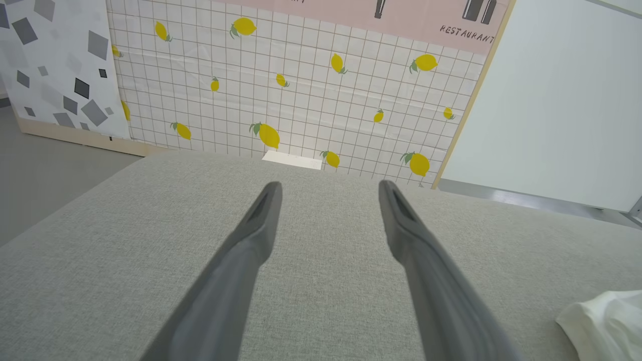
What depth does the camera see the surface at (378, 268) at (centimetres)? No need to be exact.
about 25 cm
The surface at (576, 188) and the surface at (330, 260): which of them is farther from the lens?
the surface at (576, 188)
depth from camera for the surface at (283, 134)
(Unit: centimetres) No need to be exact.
about 92 cm
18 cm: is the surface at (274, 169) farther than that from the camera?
yep
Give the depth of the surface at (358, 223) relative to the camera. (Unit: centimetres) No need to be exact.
about 31 cm
